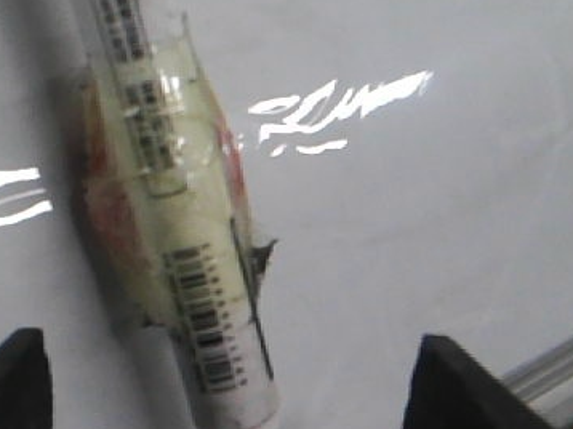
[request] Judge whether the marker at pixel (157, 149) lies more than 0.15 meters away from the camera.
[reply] no
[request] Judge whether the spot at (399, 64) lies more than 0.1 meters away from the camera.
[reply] yes
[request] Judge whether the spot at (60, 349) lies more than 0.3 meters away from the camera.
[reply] no
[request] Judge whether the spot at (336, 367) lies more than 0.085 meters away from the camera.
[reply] yes
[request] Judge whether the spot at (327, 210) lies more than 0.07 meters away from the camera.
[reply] yes
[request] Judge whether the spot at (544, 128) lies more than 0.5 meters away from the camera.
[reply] no
